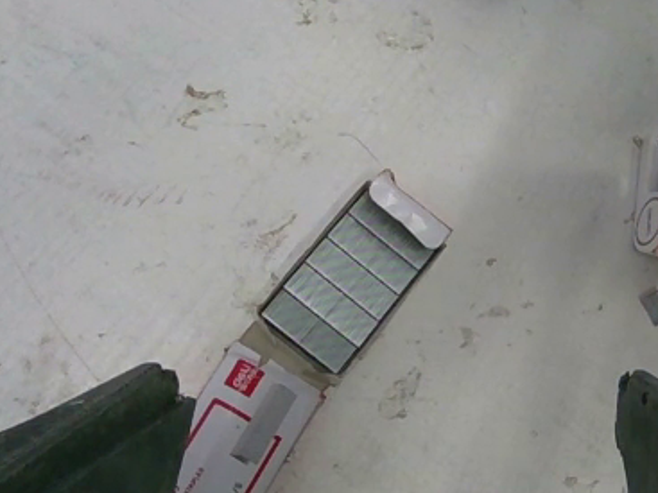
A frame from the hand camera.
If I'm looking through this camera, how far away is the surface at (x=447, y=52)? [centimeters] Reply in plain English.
Along the camera's viewing axis, the surface at (x=447, y=52) is 33.2 centimeters out.
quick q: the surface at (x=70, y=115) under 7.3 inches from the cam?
No.
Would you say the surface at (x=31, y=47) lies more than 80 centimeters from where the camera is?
No.
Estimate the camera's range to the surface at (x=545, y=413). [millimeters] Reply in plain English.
From the lens, the surface at (x=545, y=413) is about 292 millimeters away.
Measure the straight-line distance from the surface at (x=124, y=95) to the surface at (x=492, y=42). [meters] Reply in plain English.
As the crow flies, the surface at (x=124, y=95) to the surface at (x=492, y=42) is 0.154 meters.
